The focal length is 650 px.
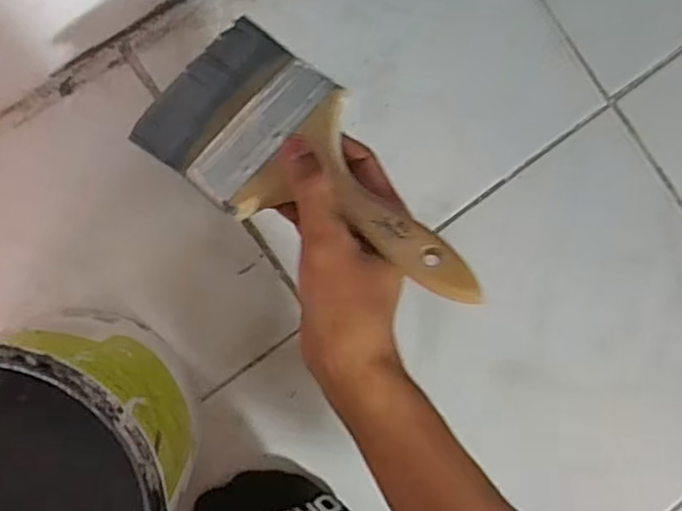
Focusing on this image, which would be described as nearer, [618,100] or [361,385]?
[361,385]

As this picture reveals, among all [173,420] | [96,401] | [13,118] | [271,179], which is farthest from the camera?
[13,118]

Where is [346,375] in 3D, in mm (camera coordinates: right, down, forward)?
(3, 62, 345)

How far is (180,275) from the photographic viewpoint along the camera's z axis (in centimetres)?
50.0

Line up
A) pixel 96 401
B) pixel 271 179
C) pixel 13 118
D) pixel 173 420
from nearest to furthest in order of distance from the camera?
pixel 96 401 → pixel 271 179 → pixel 173 420 → pixel 13 118

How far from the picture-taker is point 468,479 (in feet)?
1.14

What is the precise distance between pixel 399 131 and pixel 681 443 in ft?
1.13

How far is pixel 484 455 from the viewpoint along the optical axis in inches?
20.22

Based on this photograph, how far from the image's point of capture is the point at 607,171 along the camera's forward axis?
0.51 meters

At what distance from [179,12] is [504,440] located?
415mm

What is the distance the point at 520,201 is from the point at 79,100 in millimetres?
345

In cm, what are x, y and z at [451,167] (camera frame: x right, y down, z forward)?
(8.8, -7.0, 51.2)

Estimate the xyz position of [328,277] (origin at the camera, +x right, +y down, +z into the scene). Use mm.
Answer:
(-6, 11, 339)

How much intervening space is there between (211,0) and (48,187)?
0.19 meters

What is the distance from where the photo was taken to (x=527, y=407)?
52.4 cm

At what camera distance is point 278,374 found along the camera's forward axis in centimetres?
50.5

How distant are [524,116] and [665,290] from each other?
0.18 metres

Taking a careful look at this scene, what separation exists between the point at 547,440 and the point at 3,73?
0.48 meters

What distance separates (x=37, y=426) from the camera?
455 mm

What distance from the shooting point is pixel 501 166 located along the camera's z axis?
515 mm

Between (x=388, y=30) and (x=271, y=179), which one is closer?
(x=271, y=179)

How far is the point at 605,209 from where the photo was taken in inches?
20.14

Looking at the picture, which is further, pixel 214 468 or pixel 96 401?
pixel 214 468
